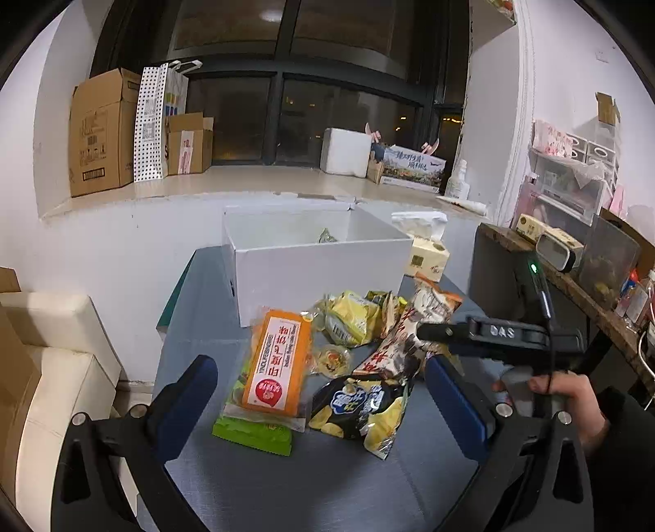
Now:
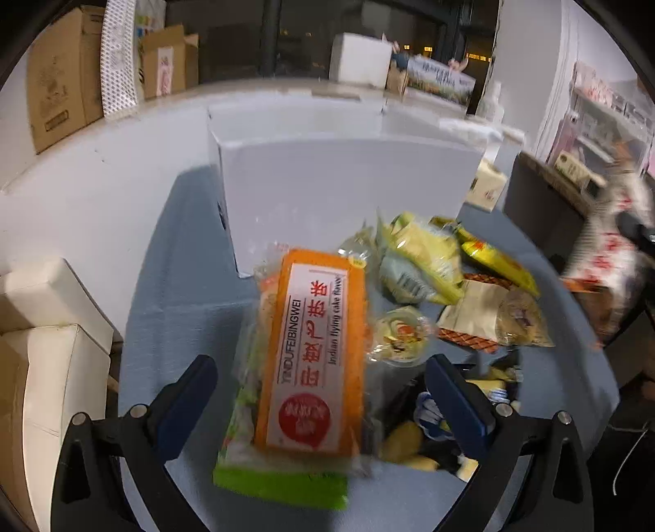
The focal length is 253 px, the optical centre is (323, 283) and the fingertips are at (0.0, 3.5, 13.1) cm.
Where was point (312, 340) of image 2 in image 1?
[277, 355]
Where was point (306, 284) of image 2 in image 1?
[277, 328]
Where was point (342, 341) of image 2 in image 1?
[292, 356]
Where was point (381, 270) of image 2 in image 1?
[325, 323]
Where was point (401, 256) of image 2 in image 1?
[334, 315]
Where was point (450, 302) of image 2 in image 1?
[360, 343]
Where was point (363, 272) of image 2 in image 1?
[310, 324]
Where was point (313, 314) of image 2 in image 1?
[278, 342]
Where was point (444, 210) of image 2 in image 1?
[381, 286]
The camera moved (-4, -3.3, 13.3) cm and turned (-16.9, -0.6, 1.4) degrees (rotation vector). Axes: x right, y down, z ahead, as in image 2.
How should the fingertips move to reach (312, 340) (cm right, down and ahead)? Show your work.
In image 1: (277, 355)
Lens distortion: small
Without the rotation = (277, 355) rotated by (16.9, 0.6, -1.4) degrees = (282, 279)
Shift in y = 279 − 340 = -61 px
Pixels from centre = 279 − 283 = -4 px
Depth = (focal length × move down − pixels from centre × move ahead) / shift = (253 × (-3.3) − (-4) × 13.3) / (-61) = (-834.9 − (-53.2)) / (-61) = -781.7 / (-61) = 12.8 cm
Right of the camera = (x − centre x) × depth / focal length = (312 − 323) × 12.8 / 253 = -0.6 cm
Down from the camera = (y − centre y) × depth / focal length = (340 − 283) × 12.8 / 253 = 2.9 cm
Offset = (right, down, depth) − fingertips = (-0.6, 2.9, 12.8) − (0.0, 3.5, 13.1) = (-0.6, -0.6, -0.3) cm
Between the fingers? yes
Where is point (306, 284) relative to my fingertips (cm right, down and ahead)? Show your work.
In image 1: (277, 328)
Lens distortion: small
Without the rotation = (277, 328) rotated by (16.9, 0.6, -1.4) degrees = (280, 254)
Shift in y = 254 − 284 = -30 px
Pixels from centre = 254 − 283 = -29 px
Depth = (focal length × move down − pixels from centre × move ahead) / shift = (253 × (-3.3) − (-29) × 13.3) / (-30) = (-834.9 − (-385.7)) / (-30) = -449.2 / (-30) = 15.0 cm
Right of the camera = (x − centre x) × depth / focal length = (306 − 323) × 15.0 / 253 = -1.0 cm
Down from the camera = (y − centre y) × depth / focal length = (284 − 283) × 15.0 / 253 = 0.1 cm
Offset = (right, down, depth) − fingertips = (-1.0, 0.1, 15.0) − (0.0, 3.5, 13.1) = (-1.0, -3.4, 1.9) cm
Between the fingers? no
